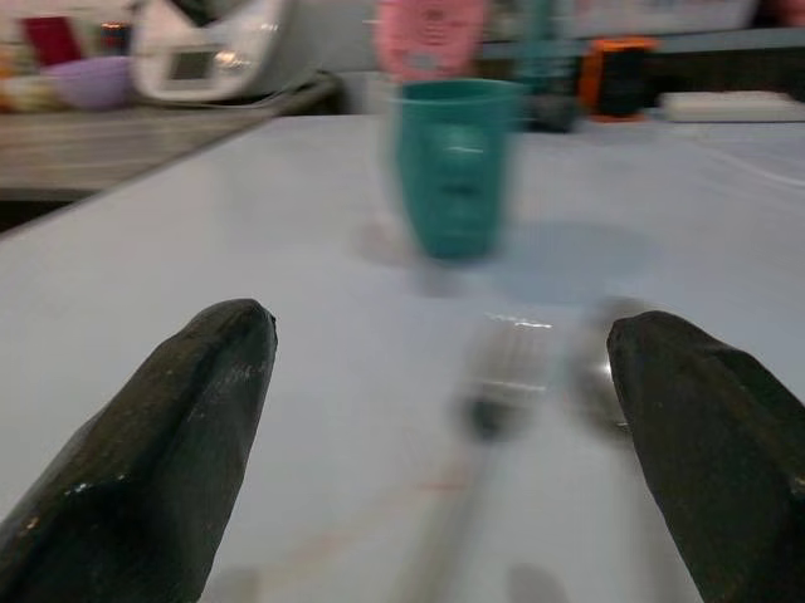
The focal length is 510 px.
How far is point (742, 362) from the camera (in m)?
0.07
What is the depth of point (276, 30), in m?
0.83
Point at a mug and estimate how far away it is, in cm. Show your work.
Pixel: (445, 176)
Edge pixels: (396, 168), (507, 168)
Size in the image = 507 - 396 = 111 px
Real size ≈ 5.8 cm
Depth = focal length · real size / size in the image = 510 · 5.8 / 111 = 26.6 cm
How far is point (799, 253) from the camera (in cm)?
28.8
